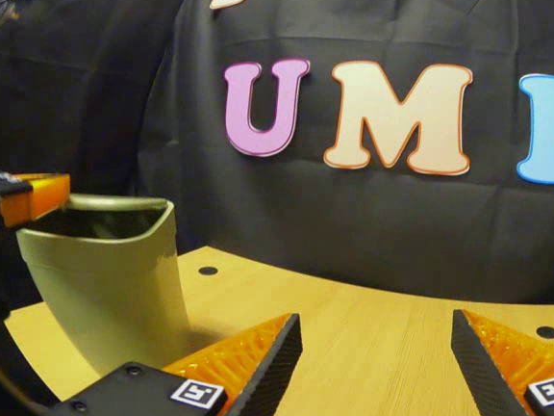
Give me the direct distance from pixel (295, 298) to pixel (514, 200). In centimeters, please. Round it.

57

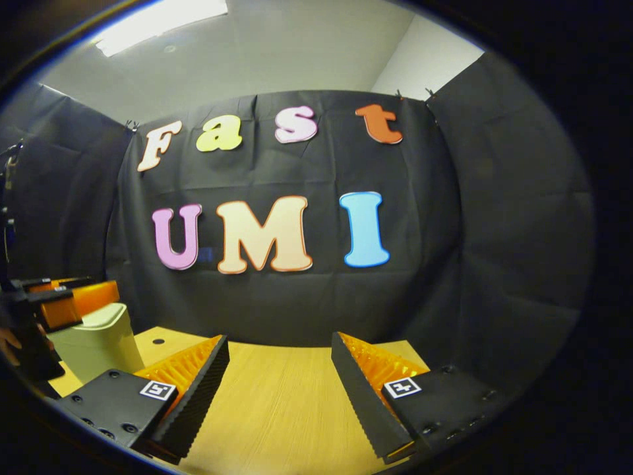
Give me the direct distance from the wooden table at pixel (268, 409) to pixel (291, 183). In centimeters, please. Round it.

82

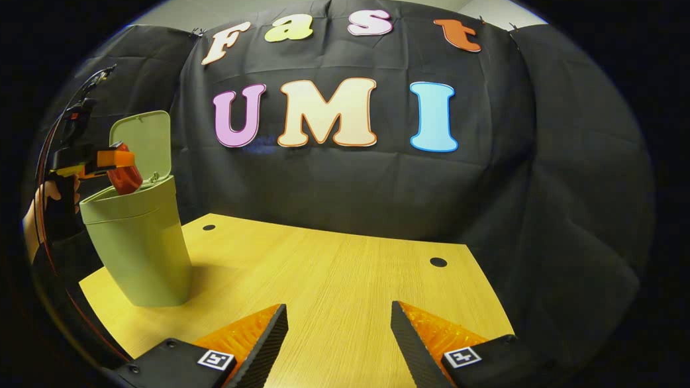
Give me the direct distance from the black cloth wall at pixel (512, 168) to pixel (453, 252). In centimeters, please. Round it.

43

